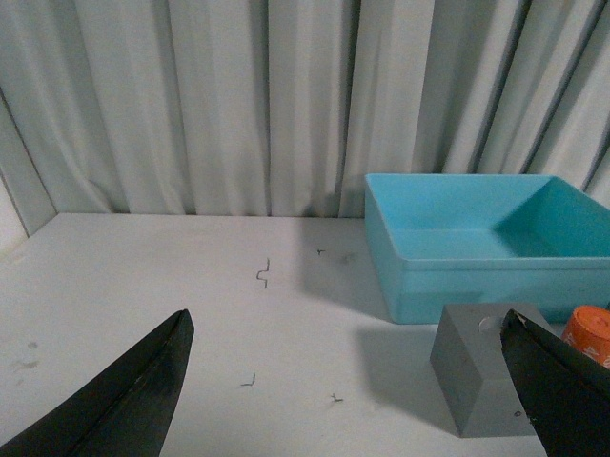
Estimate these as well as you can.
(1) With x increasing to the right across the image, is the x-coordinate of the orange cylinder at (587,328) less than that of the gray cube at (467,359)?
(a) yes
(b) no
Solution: (b)
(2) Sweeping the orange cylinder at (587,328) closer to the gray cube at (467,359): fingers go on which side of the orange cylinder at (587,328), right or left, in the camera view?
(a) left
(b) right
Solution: (b)
